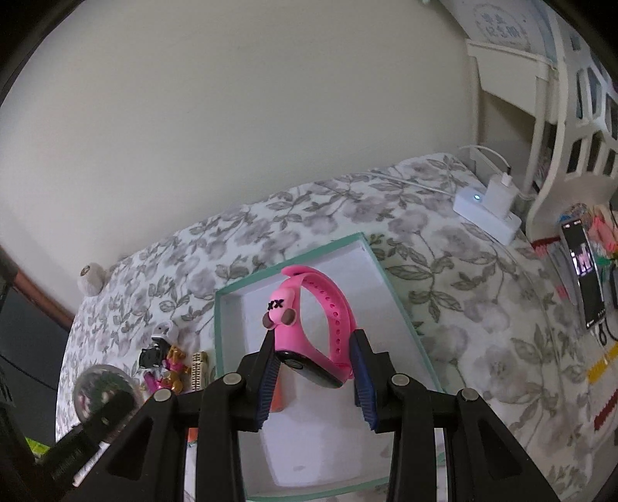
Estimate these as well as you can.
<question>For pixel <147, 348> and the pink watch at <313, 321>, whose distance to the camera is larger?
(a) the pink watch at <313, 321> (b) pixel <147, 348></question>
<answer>b</answer>
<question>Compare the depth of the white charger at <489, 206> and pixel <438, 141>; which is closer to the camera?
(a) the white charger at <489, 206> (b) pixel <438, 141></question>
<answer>a</answer>
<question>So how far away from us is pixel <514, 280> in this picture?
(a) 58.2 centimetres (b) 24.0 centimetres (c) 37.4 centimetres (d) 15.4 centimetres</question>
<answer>b</answer>
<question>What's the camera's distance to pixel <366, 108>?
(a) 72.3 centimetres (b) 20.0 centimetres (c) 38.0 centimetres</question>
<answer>c</answer>
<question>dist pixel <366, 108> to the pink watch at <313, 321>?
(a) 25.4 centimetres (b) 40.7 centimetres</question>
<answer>b</answer>
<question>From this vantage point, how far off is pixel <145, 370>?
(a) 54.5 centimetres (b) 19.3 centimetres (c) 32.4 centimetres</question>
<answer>c</answer>
